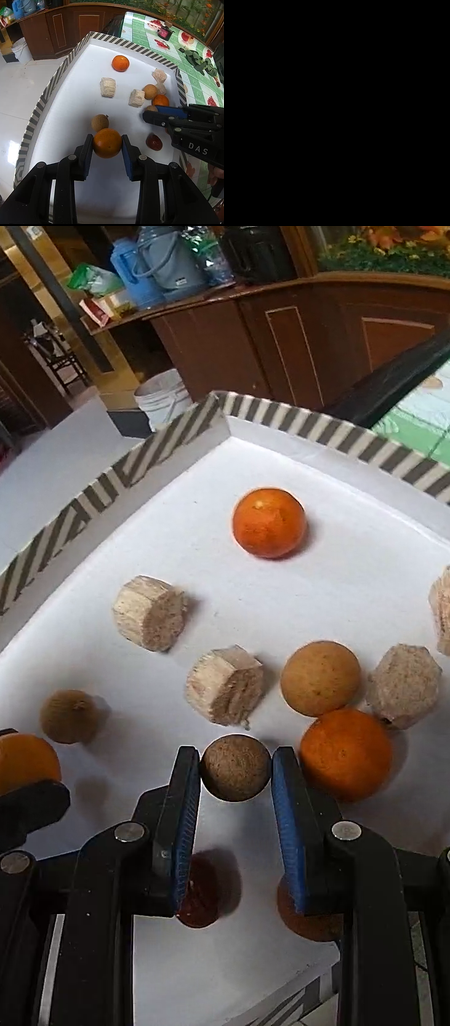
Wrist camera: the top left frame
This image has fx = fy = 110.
Query: am i right that the dark red fruit located at (154,142) is further from camera than the orange located at (107,143)
Result: Yes
Query: Is the white tray located at (66,65) or the spot at (127,24) the nearer one?
Result: The white tray located at (66,65)
Query: Who's farther from the camera here, the spot at (123,112) or the spot at (160,54)?
Result: The spot at (160,54)
Query: What's the straight distance from the dark jar located at (165,31) over to the dark red fruit located at (154,142)? [mm] Roughly is fine. Spell it out.
Result: Four hundred fifty millimetres
Query: Is the spot at (183,156) nearer the camera than the dark jar located at (165,31), or is it the reverse?
Result: The spot at (183,156)
